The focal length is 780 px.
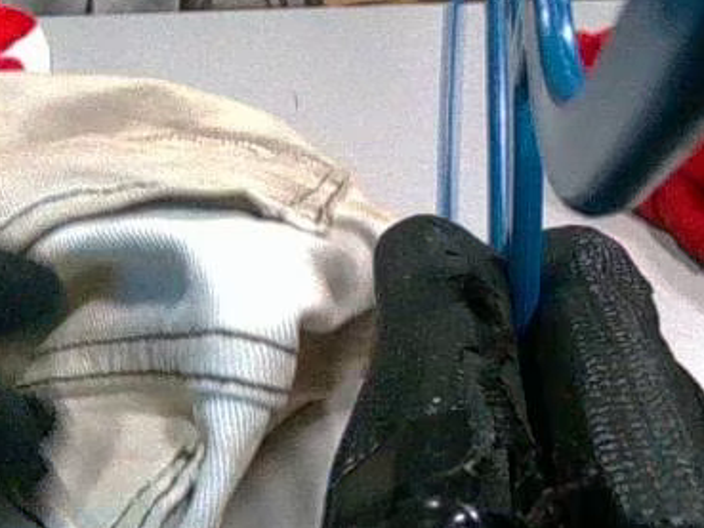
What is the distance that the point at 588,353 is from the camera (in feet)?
0.214

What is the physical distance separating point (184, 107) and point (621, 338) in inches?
10.09

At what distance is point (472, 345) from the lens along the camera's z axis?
6.6 centimetres

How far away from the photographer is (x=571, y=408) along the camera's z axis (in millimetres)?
63

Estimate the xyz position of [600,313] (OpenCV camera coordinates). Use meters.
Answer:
(0.023, 0.005, 0.068)

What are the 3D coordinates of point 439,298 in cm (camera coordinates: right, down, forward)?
(0.8, 0.3, 7.3)

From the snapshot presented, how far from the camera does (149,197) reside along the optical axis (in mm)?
168

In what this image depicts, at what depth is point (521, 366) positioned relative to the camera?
73 millimetres

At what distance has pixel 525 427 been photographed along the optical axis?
0.203 ft

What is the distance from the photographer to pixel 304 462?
241mm

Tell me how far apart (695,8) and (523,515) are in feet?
0.127

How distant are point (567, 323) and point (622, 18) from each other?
0.028 meters

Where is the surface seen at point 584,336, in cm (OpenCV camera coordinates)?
(2.1, 0.6, 6.7)

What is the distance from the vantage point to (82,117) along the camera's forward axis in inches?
11.75

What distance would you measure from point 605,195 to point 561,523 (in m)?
0.026

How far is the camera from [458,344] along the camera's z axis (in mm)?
67
